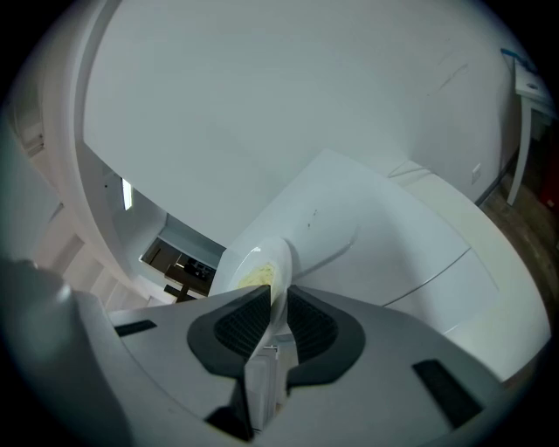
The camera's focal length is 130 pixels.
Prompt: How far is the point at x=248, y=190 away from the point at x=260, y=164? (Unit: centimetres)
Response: 10.6 centimetres

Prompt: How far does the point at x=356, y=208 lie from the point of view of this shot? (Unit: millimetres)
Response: 112 millimetres

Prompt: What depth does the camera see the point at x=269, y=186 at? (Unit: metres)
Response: 0.434 metres

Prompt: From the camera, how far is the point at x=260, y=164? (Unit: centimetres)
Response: 38.7 centimetres

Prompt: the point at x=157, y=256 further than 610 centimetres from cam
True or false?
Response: false

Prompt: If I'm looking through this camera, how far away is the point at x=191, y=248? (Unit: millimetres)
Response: 3909 millimetres

